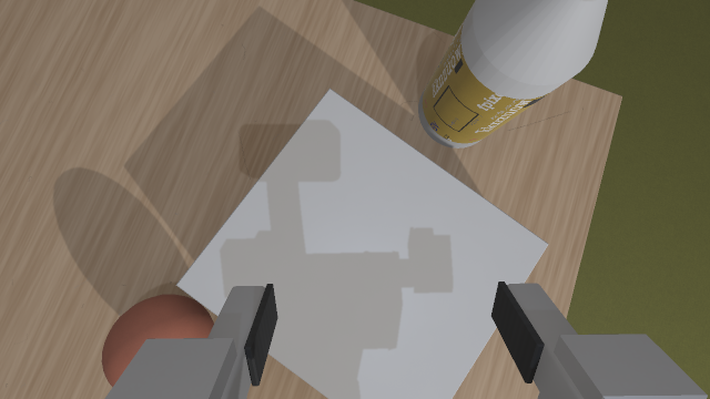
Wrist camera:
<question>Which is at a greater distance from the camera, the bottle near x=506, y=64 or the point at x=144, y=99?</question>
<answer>The point at x=144, y=99</answer>
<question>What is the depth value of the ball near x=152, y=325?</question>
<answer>8.0in</answer>
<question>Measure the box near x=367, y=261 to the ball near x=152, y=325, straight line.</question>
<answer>5.5in</answer>
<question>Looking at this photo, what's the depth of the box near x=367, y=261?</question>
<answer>8.8in</answer>
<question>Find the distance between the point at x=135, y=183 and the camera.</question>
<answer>10.7in</answer>
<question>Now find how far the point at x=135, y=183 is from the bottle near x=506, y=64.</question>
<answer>11.1in</answer>
